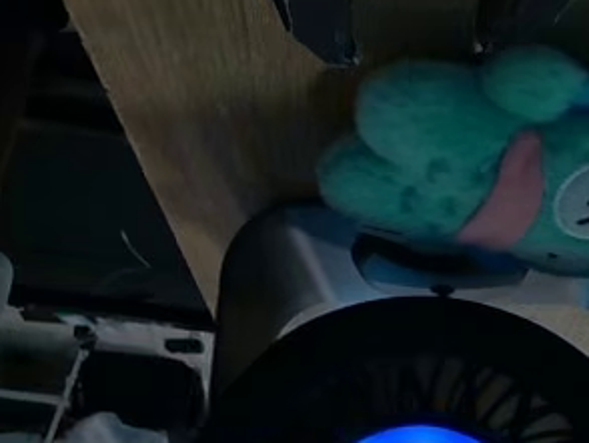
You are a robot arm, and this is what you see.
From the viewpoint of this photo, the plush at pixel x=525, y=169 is 19.3 cm away.
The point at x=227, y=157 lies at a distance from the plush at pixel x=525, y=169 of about 10.9 cm.
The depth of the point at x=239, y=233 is 29.5 cm.
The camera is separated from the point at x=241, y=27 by 21.1 cm.
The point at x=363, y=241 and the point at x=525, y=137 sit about 8.7 cm from each other.
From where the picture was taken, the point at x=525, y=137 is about 19.0 cm away.
